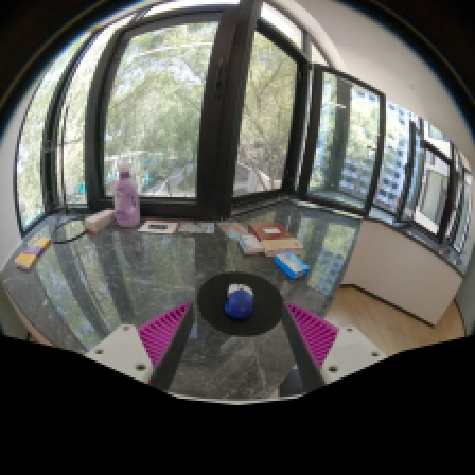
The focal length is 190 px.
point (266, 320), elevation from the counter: 0.0 cm
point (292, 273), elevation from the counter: 1.6 cm
